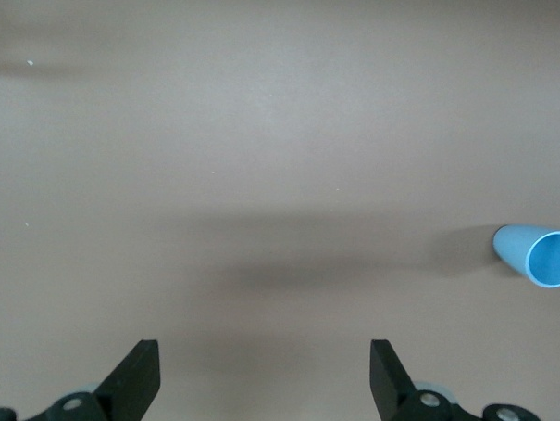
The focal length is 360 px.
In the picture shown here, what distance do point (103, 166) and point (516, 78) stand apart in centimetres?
64.7

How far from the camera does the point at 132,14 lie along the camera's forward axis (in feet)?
1.72

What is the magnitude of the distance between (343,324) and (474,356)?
24.0cm

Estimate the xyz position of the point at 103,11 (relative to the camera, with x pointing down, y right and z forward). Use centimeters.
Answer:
(-28.9, -25.7, 52.4)

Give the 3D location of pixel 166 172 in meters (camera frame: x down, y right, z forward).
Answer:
(-0.058, -0.178, 0.565)

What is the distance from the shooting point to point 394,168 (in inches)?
21.96

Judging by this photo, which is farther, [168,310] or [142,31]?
[168,310]

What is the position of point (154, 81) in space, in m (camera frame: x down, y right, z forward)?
(-0.194, -0.189, 0.540)

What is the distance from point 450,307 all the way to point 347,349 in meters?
0.19

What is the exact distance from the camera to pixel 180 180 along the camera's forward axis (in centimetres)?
56.7

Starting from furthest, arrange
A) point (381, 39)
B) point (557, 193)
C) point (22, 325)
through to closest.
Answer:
1. point (22, 325)
2. point (557, 193)
3. point (381, 39)

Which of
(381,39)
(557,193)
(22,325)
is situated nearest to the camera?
(381,39)

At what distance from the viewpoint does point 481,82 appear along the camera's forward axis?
20.95 inches

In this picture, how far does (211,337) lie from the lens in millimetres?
615

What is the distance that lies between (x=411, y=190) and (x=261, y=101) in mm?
272

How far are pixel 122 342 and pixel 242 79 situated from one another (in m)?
0.48

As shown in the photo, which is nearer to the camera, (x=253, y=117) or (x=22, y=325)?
(x=253, y=117)

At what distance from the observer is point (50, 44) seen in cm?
53.4

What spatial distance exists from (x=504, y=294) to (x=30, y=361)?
0.82m

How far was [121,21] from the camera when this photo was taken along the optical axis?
0.53 metres

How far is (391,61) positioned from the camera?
530 mm

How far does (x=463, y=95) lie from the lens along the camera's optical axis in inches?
21.11

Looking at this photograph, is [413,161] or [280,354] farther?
[280,354]
